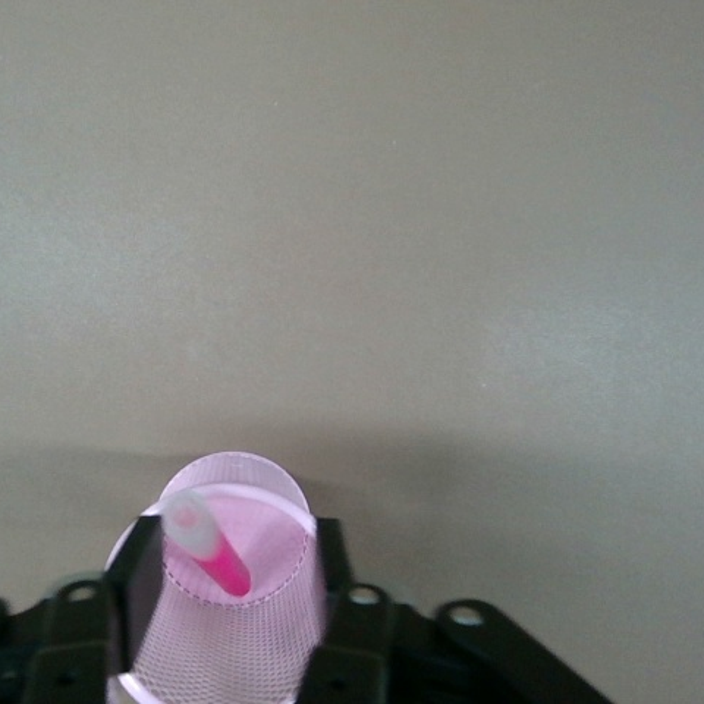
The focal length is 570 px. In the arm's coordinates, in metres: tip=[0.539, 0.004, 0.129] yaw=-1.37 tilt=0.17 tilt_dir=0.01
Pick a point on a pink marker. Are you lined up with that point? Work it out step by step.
Pink marker: at (191, 527)
Spot straight below the gripper: (245, 501)
Error right in the picture: about -0.018 m
Error up in the picture: about 0.005 m (measured parallel to the ground, though from here the point appears below the landing spot)
Picture right, in the arm's axes = (cos(yaw), sin(yaw)) = (cos(-1.37), sin(-1.37)) = (0.199, -0.980)
Picture up, in the arm's axes = (-sin(yaw), cos(yaw)) = (0.980, 0.199)
Move = error right * picture right + error up * picture up = -0.018 * (0.199, -0.980) + 0.005 * (0.980, 0.199) = (0.001, 0.019) m
Goal = tip + move = (0.539, 0.004) + (0.001, 0.019) = (0.540, 0.023) m
Distance to move = sqrt(0.001^2 + 0.019^2) = 0.019 m
Lined up (within 0.02 m)? 0.019 < 0.02, so yes
